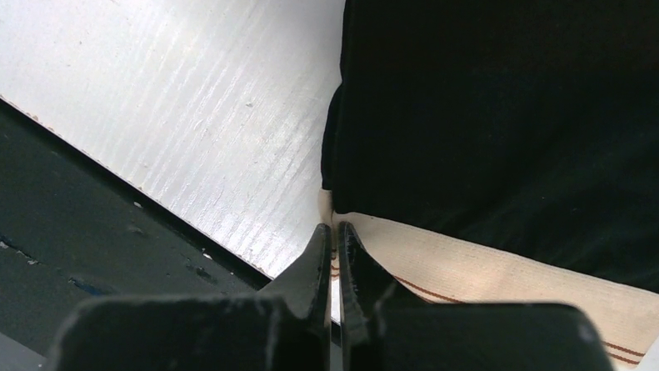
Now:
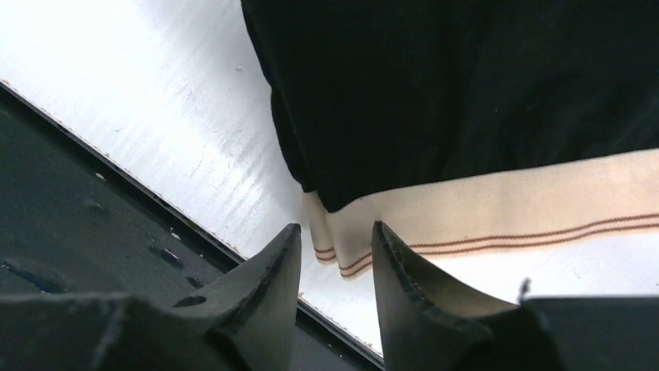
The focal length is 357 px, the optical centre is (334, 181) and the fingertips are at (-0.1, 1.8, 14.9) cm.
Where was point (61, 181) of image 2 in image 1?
[106, 210]
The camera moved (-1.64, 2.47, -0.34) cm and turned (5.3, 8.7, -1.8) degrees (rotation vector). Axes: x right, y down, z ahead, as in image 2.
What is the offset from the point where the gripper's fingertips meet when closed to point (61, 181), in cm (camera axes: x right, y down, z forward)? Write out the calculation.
Same point in image 1: (106, 210)
Lens distortion: small
With the camera's turn undone = (106, 210) rotated by (-5.3, -8.7, 1.8) degrees = (16, 240)
Disparity in y = 240 - 181 = 59 px
Pixels from centre = 240 - 181 = 59 px
Depth = (focal length * move down - pixels from centre * move ahead) / disparity = (357 * 2.47 - 59 * (-0.34)) / 59 = (881.79 - (-20.06)) / 59 = 901.85 / 59 = 15.3 cm
Right of the camera = (x - centre x) * depth / focal length = (61 - 334) * 15.3 / 357 = -11.7 cm
Down from the camera = (y - centre y) * depth / focal length = (181 - 181) * 15.3 / 357 = 0.0 cm
From the fingertips = (right, down, depth) - fingertips = (-11.7, 0.0, 15.3) - (-0.1, 1.8, 14.9) = (-11.6, -1.8, 0.4) cm
Between the fingers? no
